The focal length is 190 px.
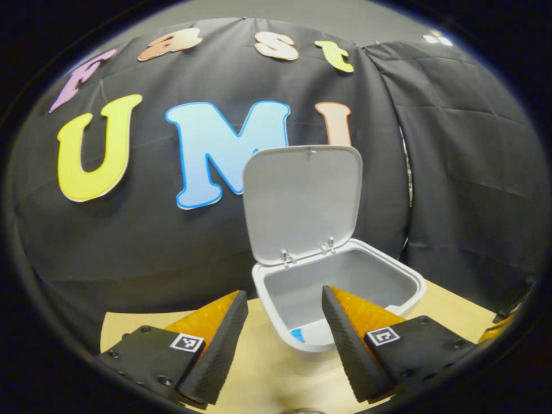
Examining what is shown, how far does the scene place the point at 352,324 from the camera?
0.248 feet

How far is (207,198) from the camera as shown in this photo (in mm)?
401

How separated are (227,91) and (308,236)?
16.37 inches

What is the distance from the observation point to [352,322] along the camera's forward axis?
77 millimetres

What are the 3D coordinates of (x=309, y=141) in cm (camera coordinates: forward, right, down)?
(46.8, 9.1, -20.2)

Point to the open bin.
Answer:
(401, 276)

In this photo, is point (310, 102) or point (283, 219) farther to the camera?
point (310, 102)

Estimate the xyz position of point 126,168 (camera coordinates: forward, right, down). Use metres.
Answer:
(0.307, -0.336, -0.102)

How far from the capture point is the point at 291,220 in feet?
0.973

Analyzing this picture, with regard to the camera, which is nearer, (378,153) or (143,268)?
(143,268)

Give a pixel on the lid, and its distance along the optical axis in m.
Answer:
(303,201), 0.291 m

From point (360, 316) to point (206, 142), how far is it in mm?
423

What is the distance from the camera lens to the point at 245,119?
0.388 m

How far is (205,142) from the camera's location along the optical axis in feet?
1.204

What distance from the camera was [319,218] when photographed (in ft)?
1.021

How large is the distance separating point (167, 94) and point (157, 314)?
2.248ft

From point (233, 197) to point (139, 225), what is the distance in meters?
0.245

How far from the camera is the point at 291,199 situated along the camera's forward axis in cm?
28.4
